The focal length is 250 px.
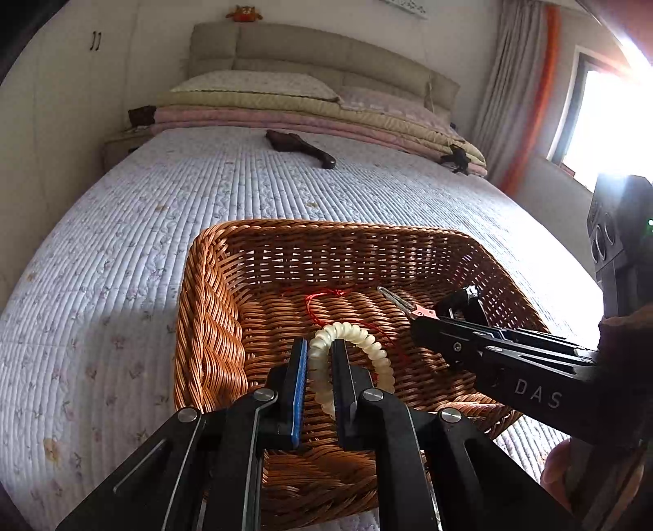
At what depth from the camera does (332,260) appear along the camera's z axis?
0.214 m

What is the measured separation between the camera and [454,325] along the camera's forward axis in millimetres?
128

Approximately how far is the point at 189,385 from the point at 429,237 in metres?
0.239

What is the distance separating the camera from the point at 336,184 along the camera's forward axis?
458 millimetres

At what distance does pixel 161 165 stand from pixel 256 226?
0.412m

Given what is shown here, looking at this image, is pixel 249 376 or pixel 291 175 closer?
pixel 249 376

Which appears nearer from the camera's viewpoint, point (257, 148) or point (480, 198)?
point (257, 148)

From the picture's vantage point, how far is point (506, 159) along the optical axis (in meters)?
1.438

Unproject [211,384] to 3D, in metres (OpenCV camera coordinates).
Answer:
(-0.051, 0.048, 0.101)

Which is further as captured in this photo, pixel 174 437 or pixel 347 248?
pixel 347 248

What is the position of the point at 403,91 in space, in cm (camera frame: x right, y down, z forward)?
(56.3, -128.5, 129.8)

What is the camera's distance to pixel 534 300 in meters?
0.322

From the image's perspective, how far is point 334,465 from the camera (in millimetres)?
104

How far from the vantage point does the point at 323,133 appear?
35.44 inches

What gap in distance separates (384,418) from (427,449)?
0.062 ft

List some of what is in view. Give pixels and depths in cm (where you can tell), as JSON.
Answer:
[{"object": "cream beaded bracelet", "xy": [379, 355]}, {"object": "pink star", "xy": [424, 313]}, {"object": "brown wicker basket", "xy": [212, 327], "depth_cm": 12.4}, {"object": "red string", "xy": [308, 304]}, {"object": "pale quilted bedspread", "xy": [123, 266], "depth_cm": 20.1}]

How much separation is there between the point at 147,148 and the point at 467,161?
1.339m

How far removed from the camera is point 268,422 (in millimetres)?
65
